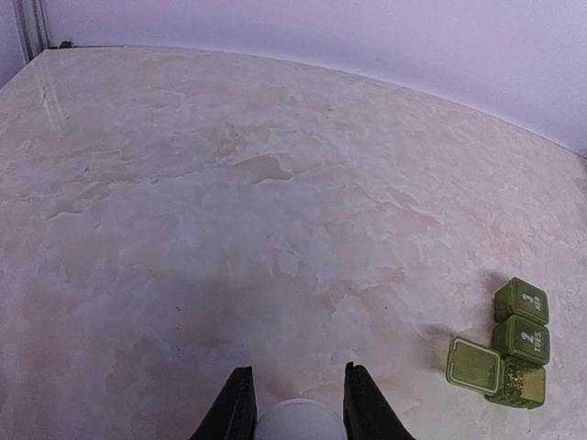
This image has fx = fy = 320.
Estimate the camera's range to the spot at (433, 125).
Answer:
Roughly 0.334 m from the viewpoint.
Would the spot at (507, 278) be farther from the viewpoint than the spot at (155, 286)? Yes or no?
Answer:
Yes
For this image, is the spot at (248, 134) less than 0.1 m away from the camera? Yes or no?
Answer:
No
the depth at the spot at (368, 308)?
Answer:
About 0.187 m from the camera.
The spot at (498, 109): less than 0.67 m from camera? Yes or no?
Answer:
Yes
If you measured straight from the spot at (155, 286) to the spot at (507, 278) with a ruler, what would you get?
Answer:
I'd say 0.257 m.
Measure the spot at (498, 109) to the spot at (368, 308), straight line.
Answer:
About 0.441 m apart.
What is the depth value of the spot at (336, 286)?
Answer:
0.192 m from the camera.
